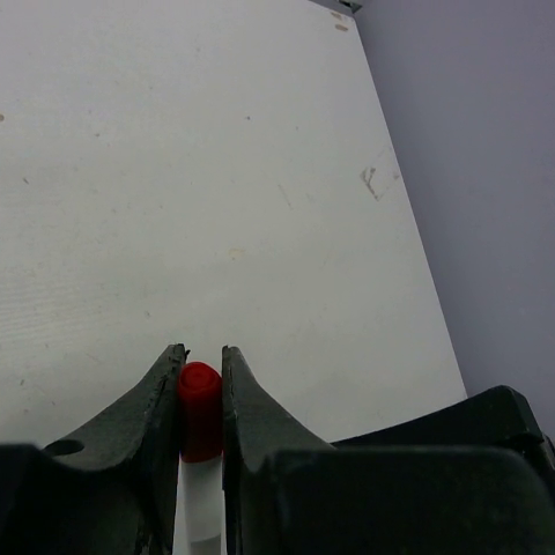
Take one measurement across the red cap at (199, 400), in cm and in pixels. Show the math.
Real size ≈ 2.8 cm
Edges: (199, 362), (199, 461)
Apparent size = 461 - 362 = 99 px
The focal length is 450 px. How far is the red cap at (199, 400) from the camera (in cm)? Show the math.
Depth = focal length · real size / apparent size = 450 · 2.8 / 99 = 12.7 cm
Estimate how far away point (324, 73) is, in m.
0.587
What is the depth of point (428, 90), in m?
0.662
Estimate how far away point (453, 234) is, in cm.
66.3
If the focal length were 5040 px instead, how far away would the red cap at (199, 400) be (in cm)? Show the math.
Depth = focal length · real size / apparent size = 5040 · 2.8 / 99 = 142.5 cm
